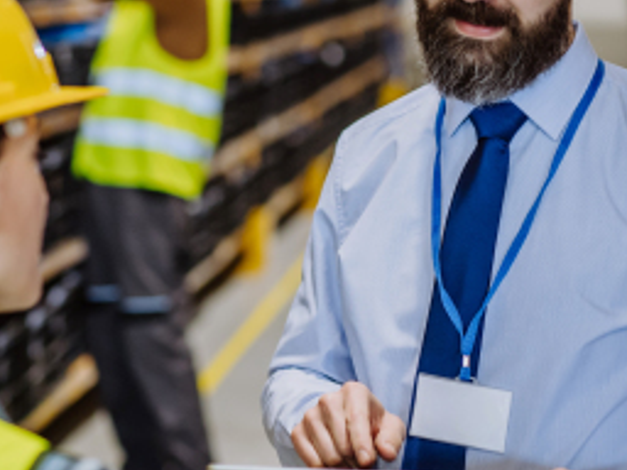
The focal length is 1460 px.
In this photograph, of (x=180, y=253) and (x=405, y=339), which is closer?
(x=405, y=339)

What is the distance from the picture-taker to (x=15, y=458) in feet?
3.88

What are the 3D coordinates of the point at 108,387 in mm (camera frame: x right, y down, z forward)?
(-714, 534, 5087)

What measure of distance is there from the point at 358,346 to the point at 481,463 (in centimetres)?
24

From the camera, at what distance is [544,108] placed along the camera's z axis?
1992 mm

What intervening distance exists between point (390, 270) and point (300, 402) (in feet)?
0.75

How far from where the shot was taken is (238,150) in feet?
27.8

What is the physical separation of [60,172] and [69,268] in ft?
1.85

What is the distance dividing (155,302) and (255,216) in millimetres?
4511

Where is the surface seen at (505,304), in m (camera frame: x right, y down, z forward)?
(0.25, 0.09, 1.93)

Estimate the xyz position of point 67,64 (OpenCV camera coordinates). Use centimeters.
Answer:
(-92, -63, 539)

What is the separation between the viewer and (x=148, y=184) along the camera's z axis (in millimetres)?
5004

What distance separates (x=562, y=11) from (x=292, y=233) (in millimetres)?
8936

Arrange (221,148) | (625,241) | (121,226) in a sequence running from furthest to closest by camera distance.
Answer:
(221,148)
(121,226)
(625,241)

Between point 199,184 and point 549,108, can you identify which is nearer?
point 549,108

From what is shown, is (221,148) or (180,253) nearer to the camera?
(180,253)

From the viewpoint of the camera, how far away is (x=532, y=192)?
1.98 meters

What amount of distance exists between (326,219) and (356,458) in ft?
1.43

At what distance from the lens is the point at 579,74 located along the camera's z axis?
6.63ft

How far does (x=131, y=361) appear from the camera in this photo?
500 centimetres

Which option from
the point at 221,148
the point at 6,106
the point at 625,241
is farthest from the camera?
the point at 221,148

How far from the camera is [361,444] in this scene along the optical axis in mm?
1808

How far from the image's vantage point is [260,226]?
9.51m
